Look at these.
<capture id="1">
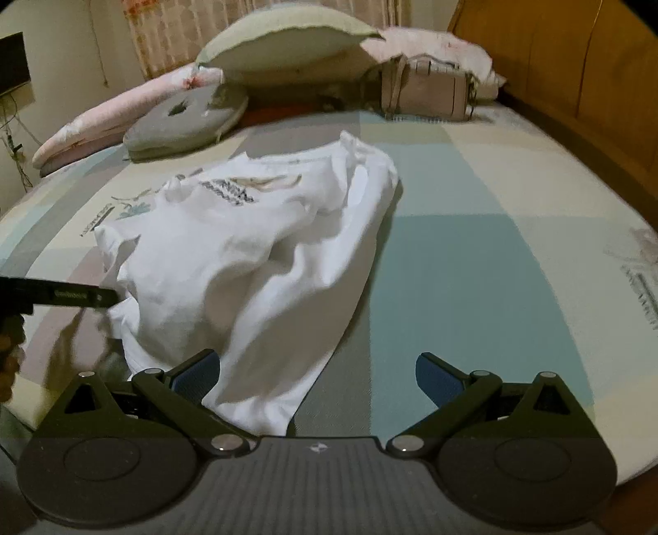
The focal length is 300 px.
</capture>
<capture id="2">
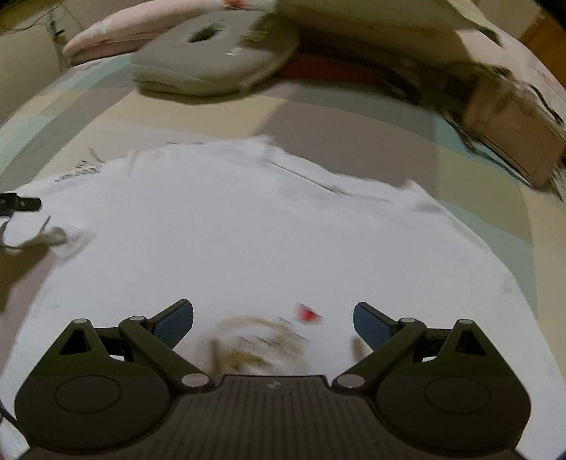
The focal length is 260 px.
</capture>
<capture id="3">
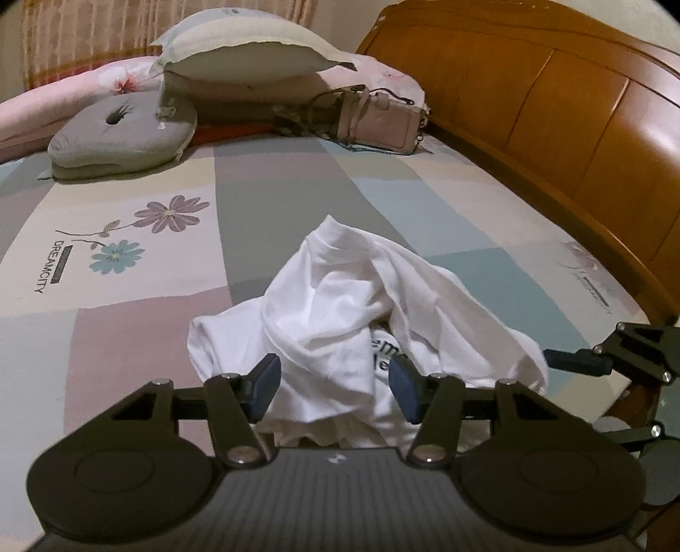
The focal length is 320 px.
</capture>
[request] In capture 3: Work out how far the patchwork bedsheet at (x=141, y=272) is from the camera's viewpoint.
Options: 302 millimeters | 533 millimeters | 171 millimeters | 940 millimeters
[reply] 302 millimeters
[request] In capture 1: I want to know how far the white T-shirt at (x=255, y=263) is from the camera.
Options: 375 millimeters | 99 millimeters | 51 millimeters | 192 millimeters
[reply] 192 millimeters
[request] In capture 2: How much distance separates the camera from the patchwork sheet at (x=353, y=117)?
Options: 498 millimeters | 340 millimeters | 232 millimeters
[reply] 340 millimeters
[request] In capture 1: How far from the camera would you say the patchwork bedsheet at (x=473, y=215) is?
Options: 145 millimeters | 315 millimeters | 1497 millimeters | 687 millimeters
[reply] 315 millimeters
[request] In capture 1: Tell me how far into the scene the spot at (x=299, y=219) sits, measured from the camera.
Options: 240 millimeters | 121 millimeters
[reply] 240 millimeters
